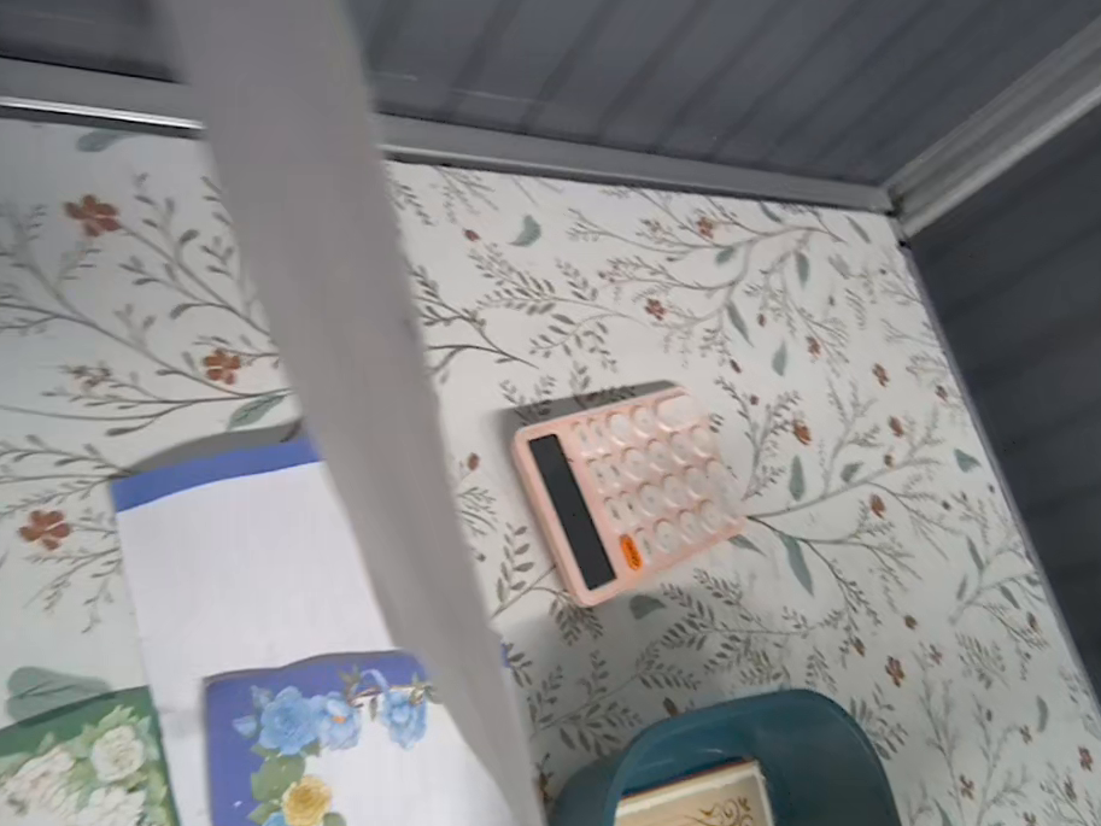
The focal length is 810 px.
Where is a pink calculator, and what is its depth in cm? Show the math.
Location: (626, 475)
Edge pixels: (600, 408), (661, 569)
Apparent size = √((661 − 600)² + (569 − 408)²) = 172 px
True size ≈ 8.3 cm
Distance = focal length × true size / apparent size = 810 × 8.3 / 172 = 39.1 cm
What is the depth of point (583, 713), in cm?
37.4
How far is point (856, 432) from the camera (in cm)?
56.2
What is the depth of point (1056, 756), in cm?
55.8
